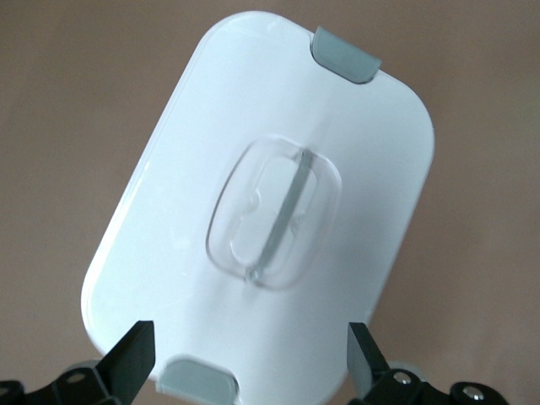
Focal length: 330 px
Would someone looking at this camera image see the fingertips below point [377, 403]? no
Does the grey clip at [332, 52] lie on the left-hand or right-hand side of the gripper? right
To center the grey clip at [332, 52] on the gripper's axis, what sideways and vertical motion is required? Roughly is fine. right 6 centimetres, up 19 centimetres
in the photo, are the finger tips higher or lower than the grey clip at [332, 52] lower
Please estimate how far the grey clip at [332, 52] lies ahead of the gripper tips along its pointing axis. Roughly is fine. 14 centimetres
